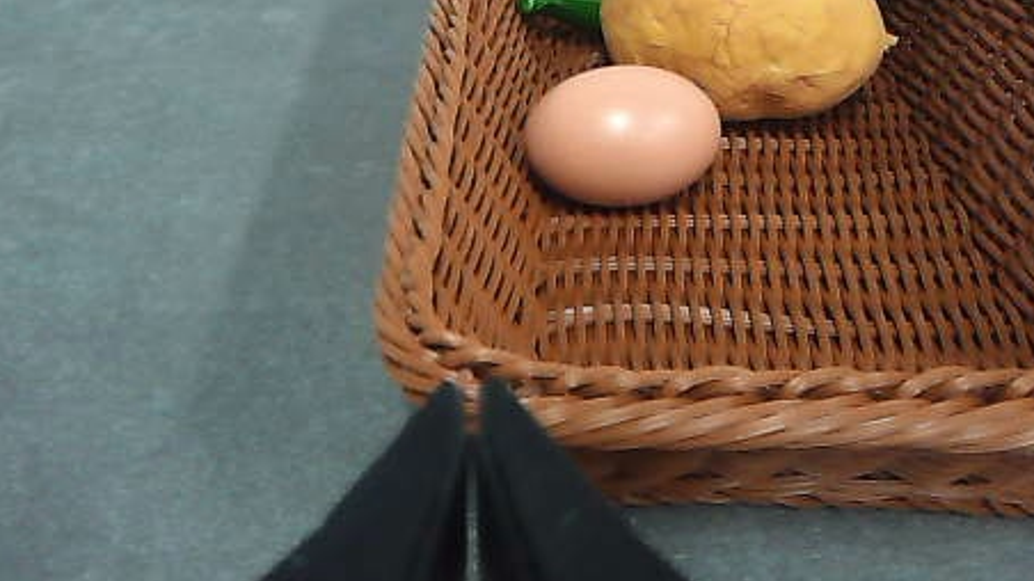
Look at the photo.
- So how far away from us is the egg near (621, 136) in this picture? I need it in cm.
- 30.3 centimeters
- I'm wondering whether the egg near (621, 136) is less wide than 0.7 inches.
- No
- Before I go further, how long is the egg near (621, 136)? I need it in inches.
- 2.3 inches
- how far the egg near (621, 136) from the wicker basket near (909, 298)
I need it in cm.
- 9.1 centimeters
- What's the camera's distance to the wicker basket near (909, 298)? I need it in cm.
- 28.8 centimeters
